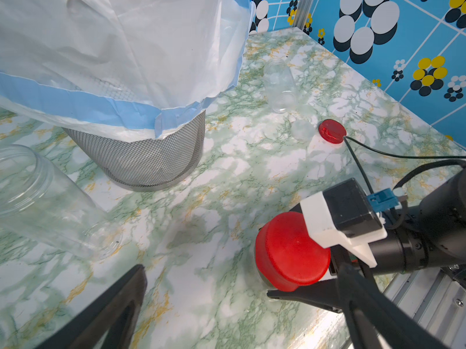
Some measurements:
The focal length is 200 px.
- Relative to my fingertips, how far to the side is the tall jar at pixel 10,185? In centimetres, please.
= left: 16.7
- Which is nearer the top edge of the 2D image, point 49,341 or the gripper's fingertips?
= The gripper's fingertips.
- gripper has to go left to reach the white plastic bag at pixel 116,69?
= Yes.
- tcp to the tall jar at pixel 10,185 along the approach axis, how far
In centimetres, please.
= 5.9
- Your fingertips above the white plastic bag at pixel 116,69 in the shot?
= No.
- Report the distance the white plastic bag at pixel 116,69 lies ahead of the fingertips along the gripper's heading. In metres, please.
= 0.098
